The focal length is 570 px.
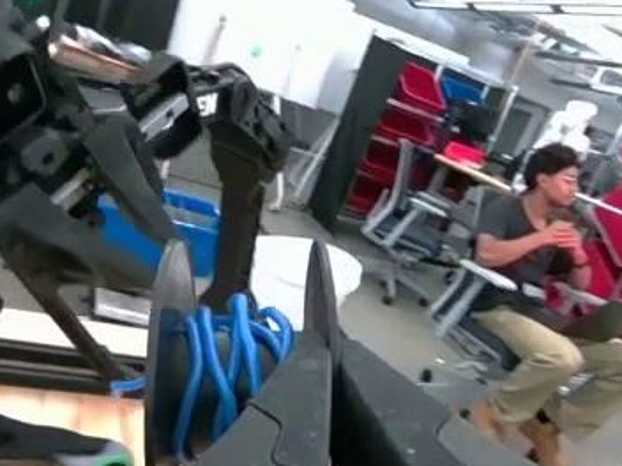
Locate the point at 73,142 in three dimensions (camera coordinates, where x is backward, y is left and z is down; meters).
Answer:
(-0.288, 0.122, -0.047)

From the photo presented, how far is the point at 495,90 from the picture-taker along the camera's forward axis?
525.8 cm

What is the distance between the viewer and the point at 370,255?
444.2 centimetres

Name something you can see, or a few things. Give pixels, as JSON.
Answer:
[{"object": "cord", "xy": [223, 366]}]

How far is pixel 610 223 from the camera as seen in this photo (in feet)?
10.094

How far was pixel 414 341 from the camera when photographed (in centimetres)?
334.9

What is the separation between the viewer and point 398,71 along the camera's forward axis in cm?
479.5

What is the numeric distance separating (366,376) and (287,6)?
521.1cm

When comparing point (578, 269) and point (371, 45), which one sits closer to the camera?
point (578, 269)

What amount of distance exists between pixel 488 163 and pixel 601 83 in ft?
5.351

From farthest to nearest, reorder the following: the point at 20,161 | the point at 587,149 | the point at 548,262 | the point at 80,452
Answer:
the point at 587,149 > the point at 548,262 > the point at 80,452 > the point at 20,161

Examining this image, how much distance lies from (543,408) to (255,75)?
3.690 metres

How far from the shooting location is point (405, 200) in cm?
396.1

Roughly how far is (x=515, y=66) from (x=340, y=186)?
209.0cm

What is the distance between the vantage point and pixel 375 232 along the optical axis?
12.923ft

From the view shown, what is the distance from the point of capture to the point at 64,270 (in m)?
0.270

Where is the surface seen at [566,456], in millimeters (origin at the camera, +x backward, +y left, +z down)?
(-2558, -1137, 1000)

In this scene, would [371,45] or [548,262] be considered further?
[371,45]
